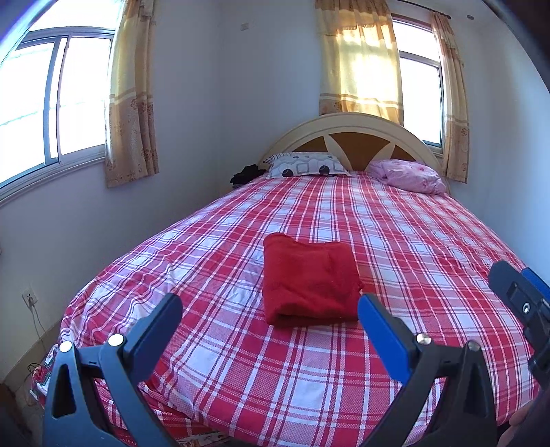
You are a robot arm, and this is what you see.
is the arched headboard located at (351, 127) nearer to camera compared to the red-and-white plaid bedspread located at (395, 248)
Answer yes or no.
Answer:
no
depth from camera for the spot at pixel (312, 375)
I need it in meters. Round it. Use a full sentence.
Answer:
The estimated depth of the spot at pixel (312, 375) from the camera is 0.25 m.
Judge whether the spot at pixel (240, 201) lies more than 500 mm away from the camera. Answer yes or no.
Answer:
yes
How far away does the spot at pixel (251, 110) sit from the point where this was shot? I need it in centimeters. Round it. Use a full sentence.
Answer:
From where the picture was taken, the spot at pixel (251, 110) is about 185 cm away.
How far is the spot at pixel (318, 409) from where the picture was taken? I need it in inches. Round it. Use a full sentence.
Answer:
The z-distance from the camera to the spot at pixel (318, 409) is 8 in.
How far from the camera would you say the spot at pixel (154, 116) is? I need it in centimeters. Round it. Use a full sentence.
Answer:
In this image, the depth of the spot at pixel (154, 116) is roughly 124 cm.
